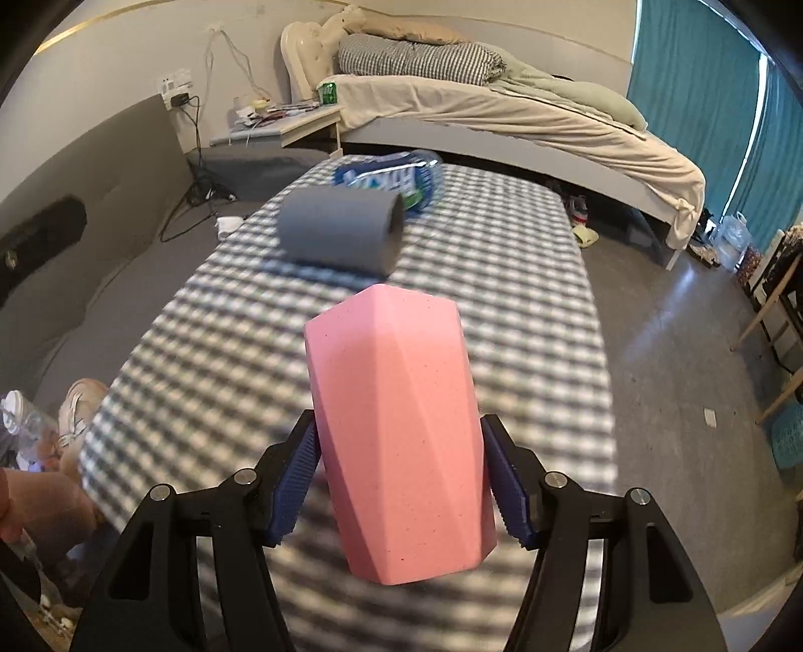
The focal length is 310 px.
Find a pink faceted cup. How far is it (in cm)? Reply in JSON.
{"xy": [401, 432], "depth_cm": 8.5}
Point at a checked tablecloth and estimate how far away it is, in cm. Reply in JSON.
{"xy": [210, 351], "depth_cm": 20.8}
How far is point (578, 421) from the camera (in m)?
0.178
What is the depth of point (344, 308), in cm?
10.7
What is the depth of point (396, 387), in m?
0.090
